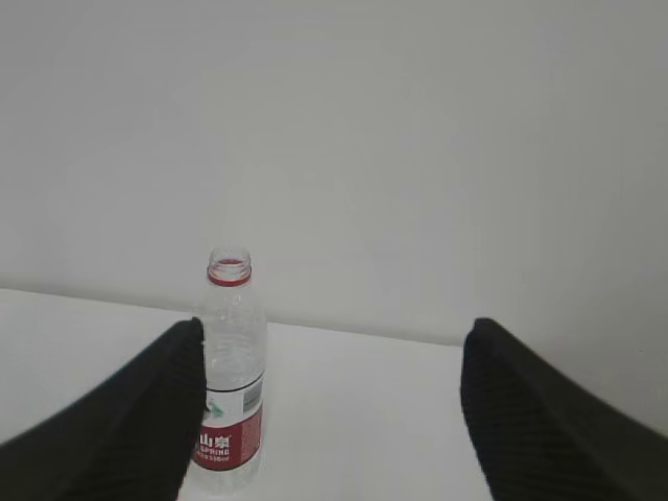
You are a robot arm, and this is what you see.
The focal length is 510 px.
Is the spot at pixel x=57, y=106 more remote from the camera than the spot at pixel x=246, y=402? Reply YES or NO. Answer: YES
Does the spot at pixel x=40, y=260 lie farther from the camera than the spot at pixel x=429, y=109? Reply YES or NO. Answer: YES
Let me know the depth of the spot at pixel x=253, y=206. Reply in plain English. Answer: The camera is separated from the spot at pixel x=253, y=206 by 23.4 inches.
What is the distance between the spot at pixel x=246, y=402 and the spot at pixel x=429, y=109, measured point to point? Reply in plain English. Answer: Taking depth into account, the spot at pixel x=246, y=402 and the spot at pixel x=429, y=109 are 13.0 inches apart.
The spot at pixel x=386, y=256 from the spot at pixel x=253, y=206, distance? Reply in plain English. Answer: The direct distance between the spot at pixel x=386, y=256 and the spot at pixel x=253, y=206 works out to 6.7 inches.
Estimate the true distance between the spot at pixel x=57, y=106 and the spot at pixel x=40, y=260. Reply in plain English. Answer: The spot at pixel x=57, y=106 and the spot at pixel x=40, y=260 sit about 8.5 inches from each other.
